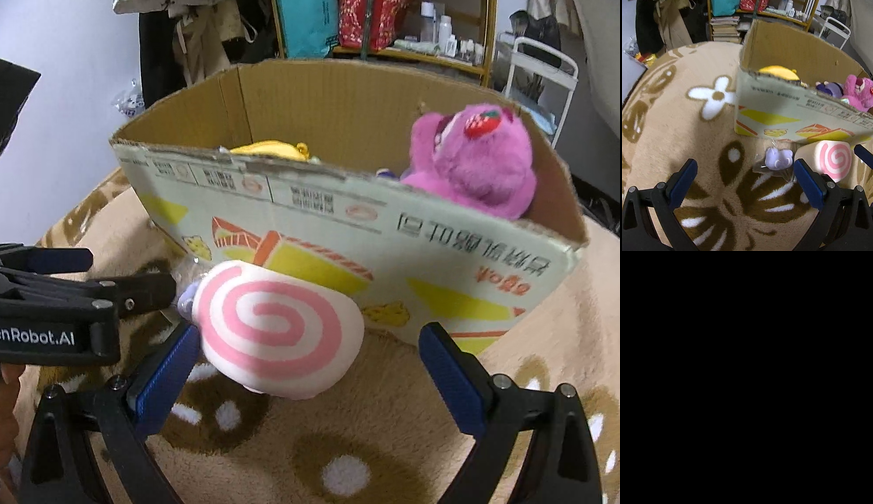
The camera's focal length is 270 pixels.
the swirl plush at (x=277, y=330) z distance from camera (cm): 10.8
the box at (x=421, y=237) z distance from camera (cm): 8.2
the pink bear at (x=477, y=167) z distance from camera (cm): 10.0
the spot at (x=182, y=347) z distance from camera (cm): 8.9
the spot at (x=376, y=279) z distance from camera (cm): 11.0
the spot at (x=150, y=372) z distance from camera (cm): 6.9
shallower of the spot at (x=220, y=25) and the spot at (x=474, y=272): spot at (x=474, y=272)
